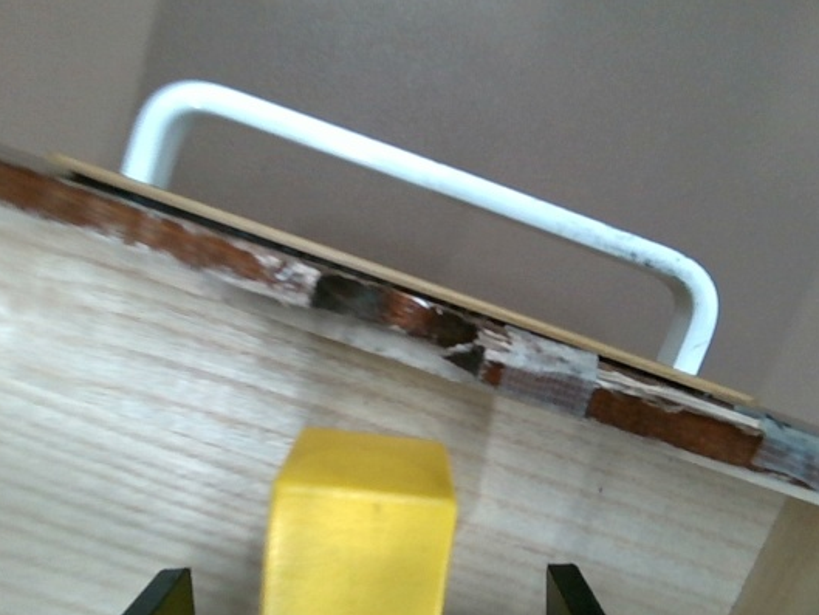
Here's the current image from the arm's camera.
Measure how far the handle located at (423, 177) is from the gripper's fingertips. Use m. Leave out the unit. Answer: 0.108
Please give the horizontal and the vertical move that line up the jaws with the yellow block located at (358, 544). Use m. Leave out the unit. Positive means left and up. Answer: 0.003, 0.013
